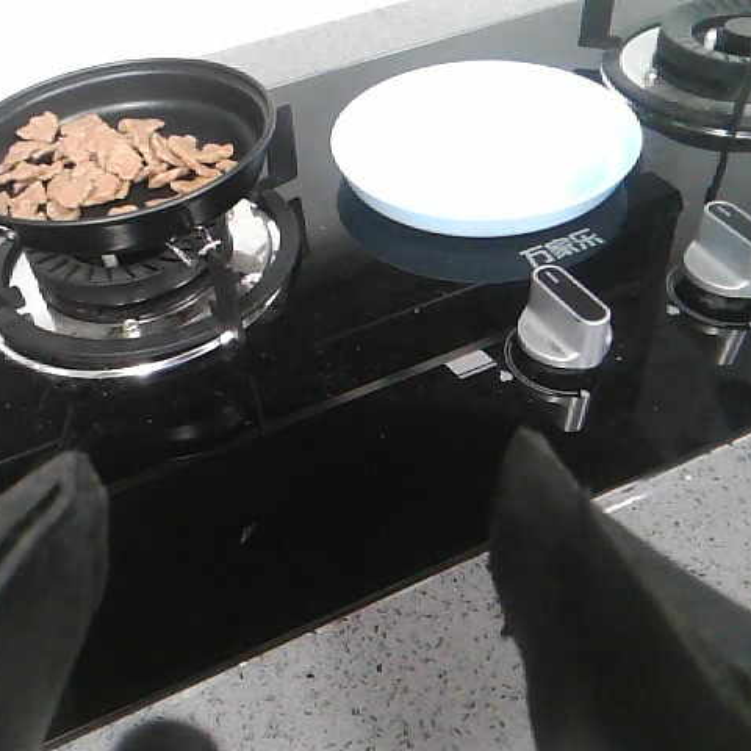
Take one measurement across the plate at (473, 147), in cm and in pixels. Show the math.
Real size ≈ 18.1 cm
Edges: (330, 147), (640, 147)
Size in pixels = 640 - 330 = 310 px
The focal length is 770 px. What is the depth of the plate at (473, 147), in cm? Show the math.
Depth = focal length × real size / size in pixels = 770 × 18.1 / 310 = 45.0 cm
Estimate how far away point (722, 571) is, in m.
0.284
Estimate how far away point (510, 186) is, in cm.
45.6
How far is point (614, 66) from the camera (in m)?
0.547
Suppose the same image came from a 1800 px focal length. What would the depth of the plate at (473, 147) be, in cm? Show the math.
Depth = focal length × real size / size in pixels = 1800 × 18.1 / 310 = 105.1 cm
